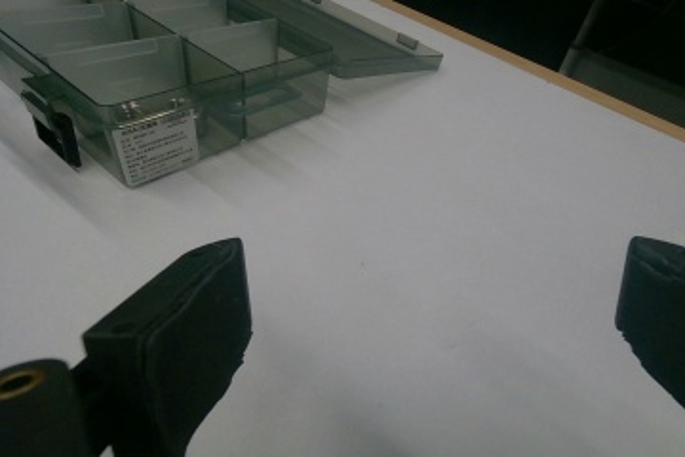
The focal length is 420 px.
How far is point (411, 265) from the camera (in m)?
0.185
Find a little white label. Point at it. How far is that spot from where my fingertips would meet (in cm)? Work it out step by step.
Where the fingertips would meet: at (427, 252), depth ≈ 11.2 cm
Little white label: at (156, 143), depth ≈ 17.8 cm
Forward = object depth - fingertip depth = 17.8 - 11.2 = 6.6 cm
Right of the fingertips ≈ -11.2 cm
Down from the fingertips ≈ -4.3 cm
Total distance = √(forward² + right² + down²) = √(6.6² + (-11.2)² + (-4.3)²) = 13.7 cm
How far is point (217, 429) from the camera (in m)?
0.121
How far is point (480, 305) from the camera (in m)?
0.177
